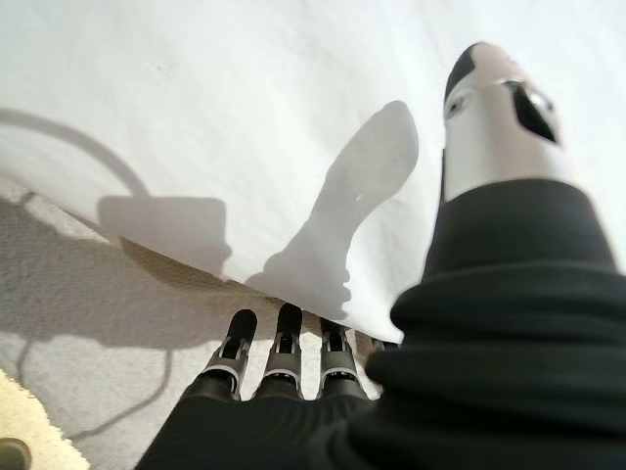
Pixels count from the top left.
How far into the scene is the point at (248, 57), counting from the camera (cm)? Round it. 14
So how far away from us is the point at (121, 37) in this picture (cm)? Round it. 13
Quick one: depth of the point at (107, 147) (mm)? 119
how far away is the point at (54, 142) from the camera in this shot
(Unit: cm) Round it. 12
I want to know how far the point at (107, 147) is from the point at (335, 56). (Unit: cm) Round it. 12
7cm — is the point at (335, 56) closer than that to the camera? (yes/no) no
